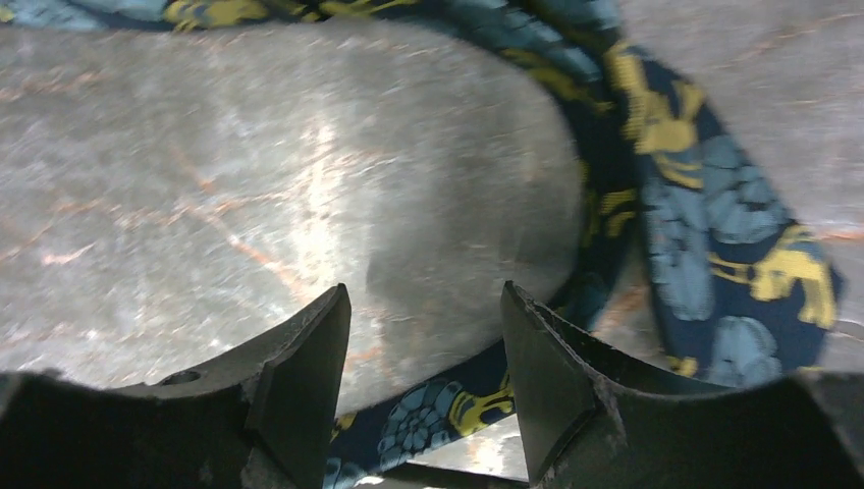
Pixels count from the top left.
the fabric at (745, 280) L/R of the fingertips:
Right
